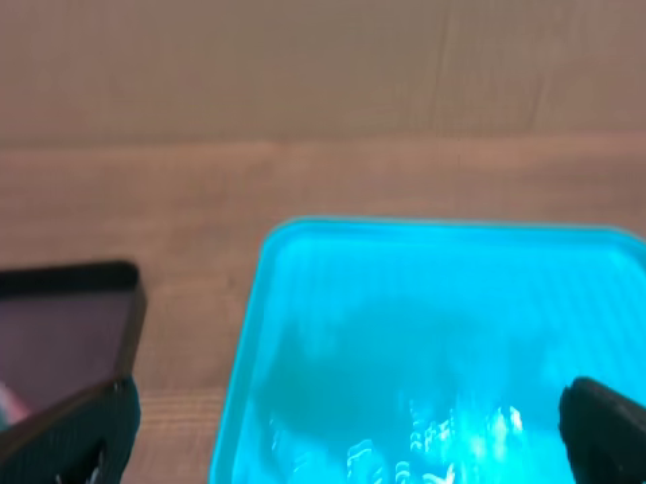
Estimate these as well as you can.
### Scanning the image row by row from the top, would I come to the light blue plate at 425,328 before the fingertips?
Yes.

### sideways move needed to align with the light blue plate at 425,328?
Probably 6.8 centimetres right.

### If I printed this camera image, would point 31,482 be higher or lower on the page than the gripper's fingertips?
In the camera image, point 31,482 appears lower than the gripper's fingertips.

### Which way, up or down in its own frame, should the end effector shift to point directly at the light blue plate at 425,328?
Move the gripper down.

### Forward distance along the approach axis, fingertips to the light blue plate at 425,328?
Roughly 25.7 centimetres.

